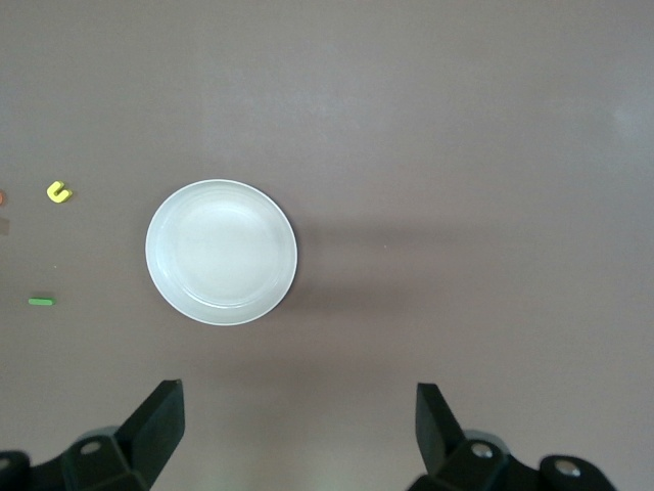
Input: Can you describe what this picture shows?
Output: A round white plate lies on a plain grey-beige surface with a few small colourful pieces to its left, and two black gripper fingers reach in from the bottom edge.
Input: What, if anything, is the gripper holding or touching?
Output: Nothing
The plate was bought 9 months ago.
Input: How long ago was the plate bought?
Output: 9 months ago
Input: what depth is the beige plate seen at (221, 251) at
Output: Roughly 0.541 m
Input: distance from point (388, 327) to the beige plate seen at (221, 251)?
Output: Roughly 0.260 m
Input: What distance separates point (431, 454) from the camera?
Output: Roughly 0.126 m
